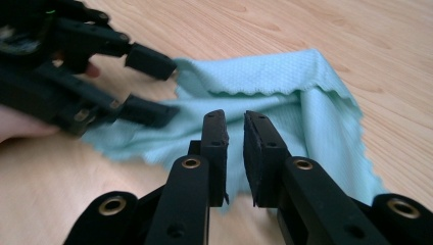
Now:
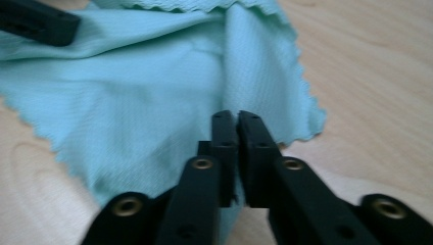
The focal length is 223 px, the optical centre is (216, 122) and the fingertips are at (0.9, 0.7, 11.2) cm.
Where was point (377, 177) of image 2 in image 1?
out of view
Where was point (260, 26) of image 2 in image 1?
[334, 107]
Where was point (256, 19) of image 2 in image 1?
[331, 102]
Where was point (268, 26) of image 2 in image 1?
[339, 108]
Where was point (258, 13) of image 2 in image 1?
[333, 97]
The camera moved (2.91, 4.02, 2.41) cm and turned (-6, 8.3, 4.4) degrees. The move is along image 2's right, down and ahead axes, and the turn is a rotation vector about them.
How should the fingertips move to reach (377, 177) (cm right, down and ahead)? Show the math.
In image 1: out of view, so can't triangulate
Depth by eye ~ 12.6 cm
Right of the camera = (x - centre x) * depth / focal length = (377 - 216) * 12.6 / 223 = 9.1 cm
Down from the camera = (y - centre y) * depth / focal length = (177 - 122) * 12.6 / 223 = 3.1 cm
From the fingertips = (right, down, depth) - fingertips = (9.1, 3.1, 12.6) - (0.9, 0.7, 11.2) = (8.2, 2.4, 1.4) cm
If I closed now, would that point be between the fingertips? no
